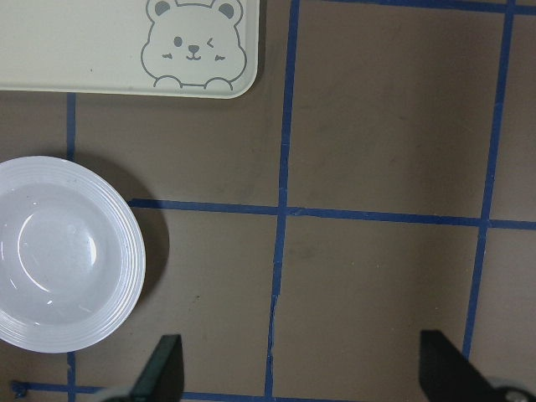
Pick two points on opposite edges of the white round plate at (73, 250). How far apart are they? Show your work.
Actual size ≈ 21.5 cm
Opposite edges: (72, 162), (72, 350)
Apparent size = 350 - 162 = 188 px
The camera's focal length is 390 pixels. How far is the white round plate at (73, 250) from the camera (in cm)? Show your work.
Depth = focal length × actual size / apparent size = 390 × 21.5 / 188 = 44.6 cm
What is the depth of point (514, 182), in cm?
44.7
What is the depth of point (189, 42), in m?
0.42
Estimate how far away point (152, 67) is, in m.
0.43
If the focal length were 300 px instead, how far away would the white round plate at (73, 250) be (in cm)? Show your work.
Depth = focal length × actual size / apparent size = 300 × 21.5 / 188 = 34.3 cm
